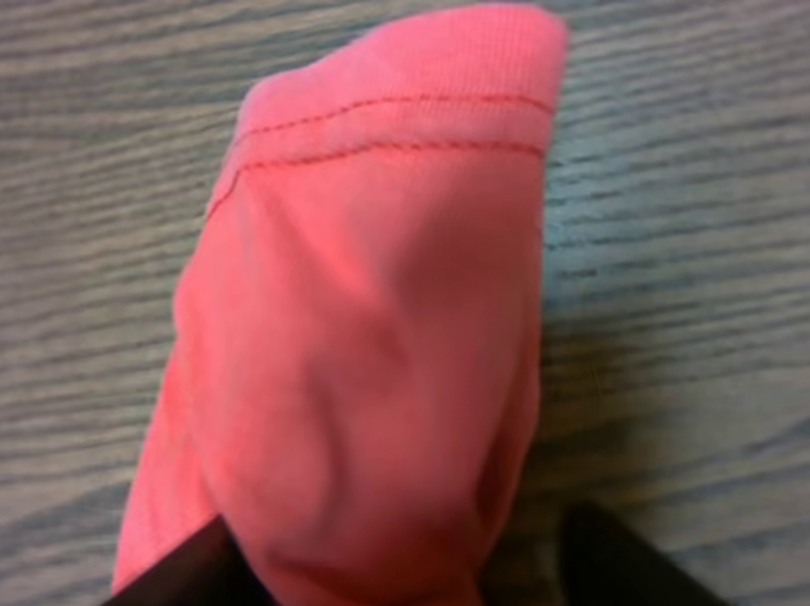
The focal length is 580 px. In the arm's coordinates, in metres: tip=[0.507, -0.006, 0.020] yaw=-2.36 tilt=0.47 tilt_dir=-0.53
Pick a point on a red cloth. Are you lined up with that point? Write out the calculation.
Red cloth: pixel (342, 427)
Spot straight below the gripper: (413, 527)
Gap right in the picture ≈ -0.009 m
Gap up in the picture ≈ 0.018 m
Picture right, in the arm's axes = (cos(yaw), sin(yaw)) = (cos(-2.36), sin(-2.36)) = (-0.710, -0.704)
Picture up, in the arm's axes = (-sin(yaw), cos(yaw)) = (0.704, -0.710)
Move = gap right × picture right + gap up × picture up = -0.009 × (-0.710, -0.704) + 0.018 × (0.704, -0.710) = (0.019, -0.006) m
Target = tip + move = (0.507, -0.006) + (0.019, -0.006) = (0.526, -0.012) m
Length of the move = √(0.019² + (-0.006)²) = 0.01992 m
Lined up (within 0.02 m)? 0.01992 < 0.02, so yes
